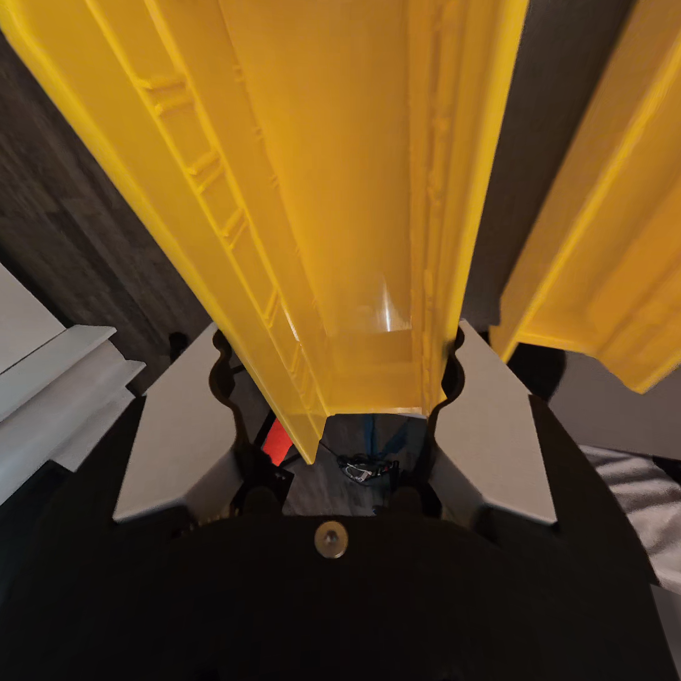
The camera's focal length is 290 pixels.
What's the depth to the surface at 150,405? (in inches) Round it. Leave out the unit.
3

5.8 in — is the surface at 248,462 closer than that to the camera?
yes

is the surface at 43,119 nearer to camera compared to the surface at 424,66
no

How far away does the surface at 410,55 sit from the point where this was shot? (in inches) Round it. Leave out the unit.
5

Can you tell how far the surface at 153,311 is from the camera? (in inches) Round it. Leave out the unit.
68

How far would I have to move to get from the surface at 410,55 to the surface at 248,462 in a straight line? (in inches) Round it. Leave out the unit.
7

From where this photo was taken, how far away is the surface at 256,331? (in inches) Round it. Leave out the unit.
6

